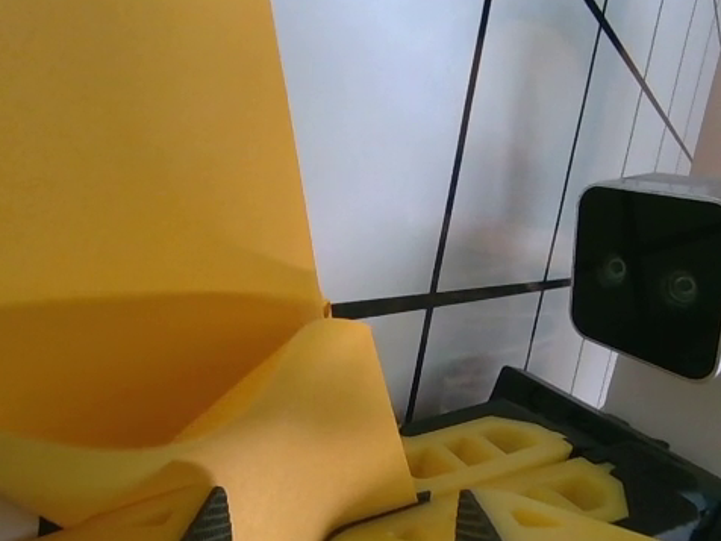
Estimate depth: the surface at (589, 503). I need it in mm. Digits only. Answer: 123
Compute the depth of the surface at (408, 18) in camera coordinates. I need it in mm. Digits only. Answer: 119
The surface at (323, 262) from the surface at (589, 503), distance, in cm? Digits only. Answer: 7.4
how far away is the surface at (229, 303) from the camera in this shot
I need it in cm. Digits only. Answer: 9.2
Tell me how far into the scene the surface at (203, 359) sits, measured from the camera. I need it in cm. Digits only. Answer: 9.0
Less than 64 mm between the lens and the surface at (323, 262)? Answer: nope
